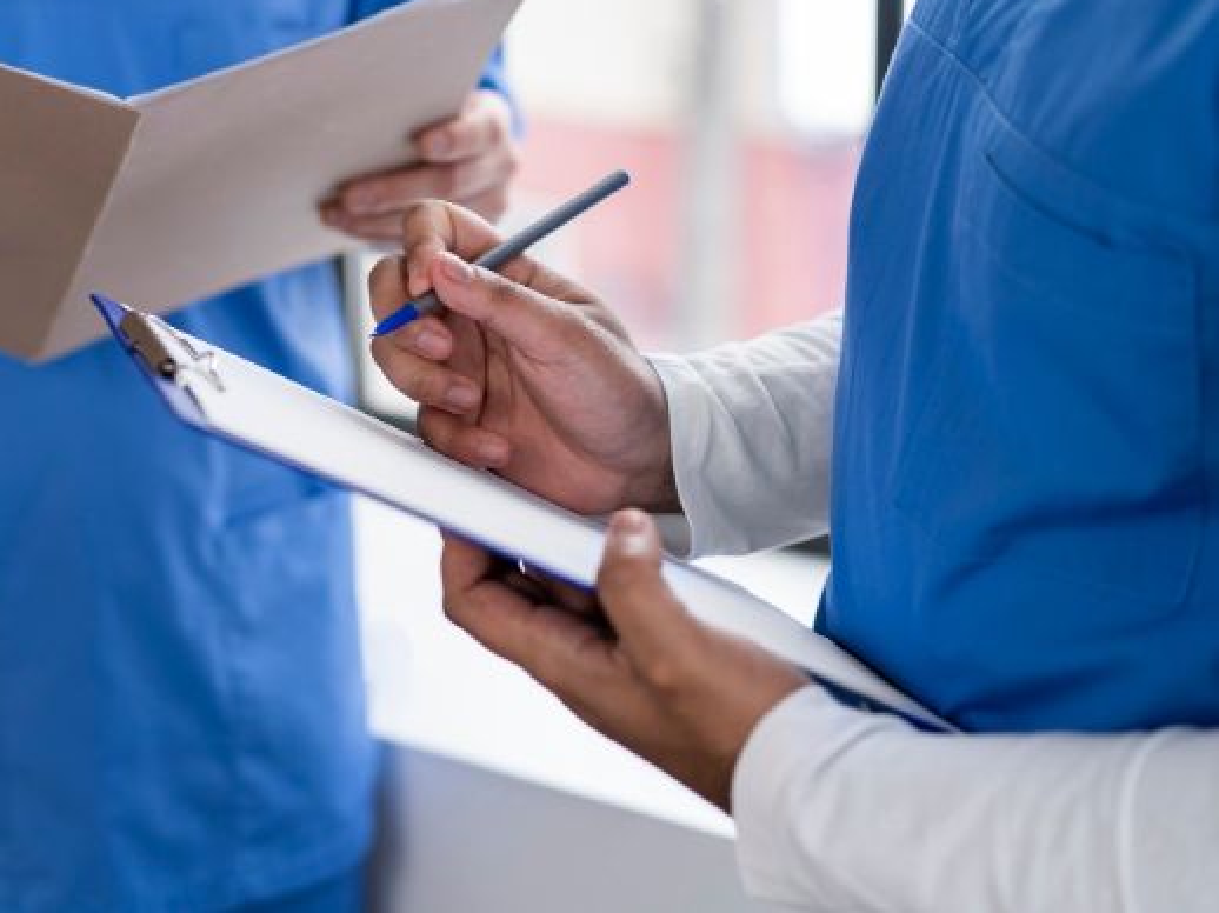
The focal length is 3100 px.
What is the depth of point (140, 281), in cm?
147.1
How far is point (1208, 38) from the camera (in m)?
0.980
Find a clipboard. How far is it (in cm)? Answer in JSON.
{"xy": [453, 495], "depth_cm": 109.1}
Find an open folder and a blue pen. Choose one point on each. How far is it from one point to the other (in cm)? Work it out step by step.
Open folder: pixel (29, 149), depth ~ 131.7 cm
Blue pen: pixel (516, 245), depth ~ 128.7 cm
Difference across the image ~ 21.0 cm
Depth difference = 131.7 - 128.7 = 3.0 cm
Straight-line distance = sqrt(difference across the image**2 + depth difference**2) = sqrt(21.0**2 + 3.0**2) = 21.2 cm
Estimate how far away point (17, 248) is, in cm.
140.2
